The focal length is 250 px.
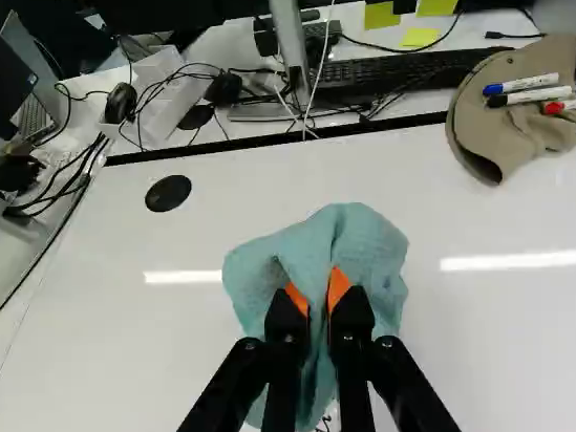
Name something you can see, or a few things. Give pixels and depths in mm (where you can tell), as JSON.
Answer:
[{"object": "tan cap", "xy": [506, 133], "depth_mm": 381}, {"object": "towel", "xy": [364, 243]}, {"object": "keyboard", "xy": [401, 72], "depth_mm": 513}]

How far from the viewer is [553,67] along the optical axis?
412 mm

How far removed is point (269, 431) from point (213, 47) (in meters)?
0.87

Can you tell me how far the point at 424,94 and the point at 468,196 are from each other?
26.5 cm

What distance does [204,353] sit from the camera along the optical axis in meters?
0.32

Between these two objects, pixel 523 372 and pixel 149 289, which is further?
pixel 149 289

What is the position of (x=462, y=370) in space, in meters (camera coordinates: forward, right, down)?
(0.240, 0.190, 0.169)

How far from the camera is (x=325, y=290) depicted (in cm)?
13.3

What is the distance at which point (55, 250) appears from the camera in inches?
21.19

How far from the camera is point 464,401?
22.5 centimetres

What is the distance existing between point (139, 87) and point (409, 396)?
0.79 m

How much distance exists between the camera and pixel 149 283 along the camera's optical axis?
0.40 meters

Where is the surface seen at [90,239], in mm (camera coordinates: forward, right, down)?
(481, -350, 44)

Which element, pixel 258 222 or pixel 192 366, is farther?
pixel 258 222

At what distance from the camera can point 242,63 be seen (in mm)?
671

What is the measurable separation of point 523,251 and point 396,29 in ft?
2.13

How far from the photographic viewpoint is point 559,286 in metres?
0.26

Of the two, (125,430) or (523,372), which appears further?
(125,430)
